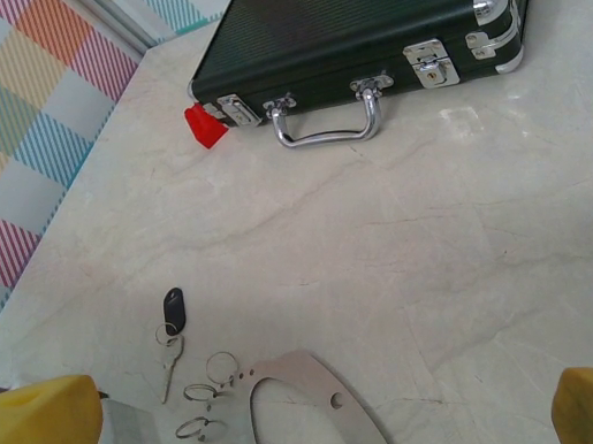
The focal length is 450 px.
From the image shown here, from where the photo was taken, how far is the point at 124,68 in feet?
2.691

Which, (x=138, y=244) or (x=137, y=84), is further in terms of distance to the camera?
(x=137, y=84)

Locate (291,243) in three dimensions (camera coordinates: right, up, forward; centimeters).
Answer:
(-0.3, -1.7, 35.1)

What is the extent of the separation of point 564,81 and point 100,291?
1.528ft

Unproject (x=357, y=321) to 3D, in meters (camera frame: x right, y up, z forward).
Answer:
(0.039, -0.063, 0.283)

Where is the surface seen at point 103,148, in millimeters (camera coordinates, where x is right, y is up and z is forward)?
(-288, 109, 688)

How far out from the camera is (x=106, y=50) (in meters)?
0.795

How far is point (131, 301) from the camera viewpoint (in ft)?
1.468

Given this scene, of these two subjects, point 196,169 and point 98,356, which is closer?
point 98,356

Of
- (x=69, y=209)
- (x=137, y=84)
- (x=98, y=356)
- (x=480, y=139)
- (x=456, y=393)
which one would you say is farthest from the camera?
(x=137, y=84)

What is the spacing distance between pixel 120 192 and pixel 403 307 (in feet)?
1.417

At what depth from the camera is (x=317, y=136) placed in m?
0.377

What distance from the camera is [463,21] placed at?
268mm

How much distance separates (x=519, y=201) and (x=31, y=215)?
704mm

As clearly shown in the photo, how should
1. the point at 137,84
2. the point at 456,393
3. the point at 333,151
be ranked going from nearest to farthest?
the point at 456,393 → the point at 333,151 → the point at 137,84

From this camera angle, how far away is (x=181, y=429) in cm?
33.0

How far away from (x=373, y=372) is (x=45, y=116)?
68.6 cm

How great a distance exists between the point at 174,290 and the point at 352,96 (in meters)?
0.230

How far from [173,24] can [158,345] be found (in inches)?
22.87

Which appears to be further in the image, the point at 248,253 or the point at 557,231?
the point at 248,253

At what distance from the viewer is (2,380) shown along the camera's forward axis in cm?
53.4

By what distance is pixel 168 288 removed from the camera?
0.422m

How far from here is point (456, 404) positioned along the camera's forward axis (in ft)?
0.736
